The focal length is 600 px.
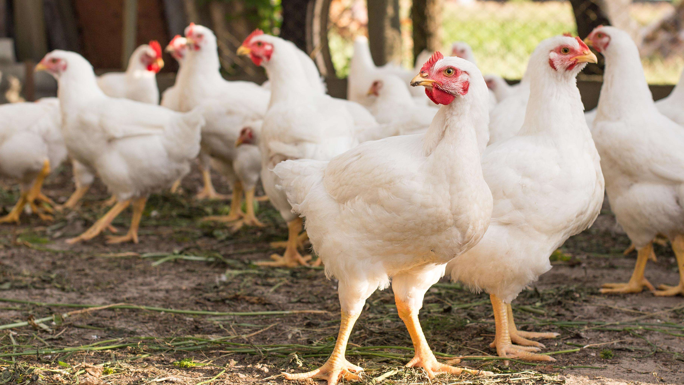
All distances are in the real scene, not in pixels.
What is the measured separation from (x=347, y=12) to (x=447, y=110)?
7945 mm

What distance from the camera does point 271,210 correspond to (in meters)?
5.89

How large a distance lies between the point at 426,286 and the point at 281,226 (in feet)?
9.37

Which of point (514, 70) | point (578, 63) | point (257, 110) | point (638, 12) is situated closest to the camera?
point (578, 63)

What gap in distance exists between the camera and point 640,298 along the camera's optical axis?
367cm

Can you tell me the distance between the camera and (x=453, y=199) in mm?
2174

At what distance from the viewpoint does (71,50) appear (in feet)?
32.0

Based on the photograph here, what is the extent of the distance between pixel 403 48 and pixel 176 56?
3.37m

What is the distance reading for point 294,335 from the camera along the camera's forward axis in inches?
123

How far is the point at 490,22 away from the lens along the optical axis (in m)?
12.0

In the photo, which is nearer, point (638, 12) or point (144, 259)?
point (144, 259)

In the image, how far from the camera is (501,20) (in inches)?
424

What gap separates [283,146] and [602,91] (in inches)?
81.2

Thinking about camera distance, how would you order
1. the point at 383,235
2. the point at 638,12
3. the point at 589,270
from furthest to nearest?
the point at 638,12 → the point at 589,270 → the point at 383,235

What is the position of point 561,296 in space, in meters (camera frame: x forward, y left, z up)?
(3.66, -1.34, -0.63)

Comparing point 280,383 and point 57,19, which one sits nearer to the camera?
point 280,383

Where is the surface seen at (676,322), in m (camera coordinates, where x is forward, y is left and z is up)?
(3.29, -1.84, -0.71)

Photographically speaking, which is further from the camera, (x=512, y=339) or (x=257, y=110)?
(x=257, y=110)

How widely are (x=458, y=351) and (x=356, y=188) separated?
3.58 ft

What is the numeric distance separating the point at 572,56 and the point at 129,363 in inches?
98.6

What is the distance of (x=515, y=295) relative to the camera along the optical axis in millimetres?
2881

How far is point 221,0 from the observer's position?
847cm

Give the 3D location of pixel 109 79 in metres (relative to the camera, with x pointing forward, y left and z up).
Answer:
(6.63, 2.57, 1.24)
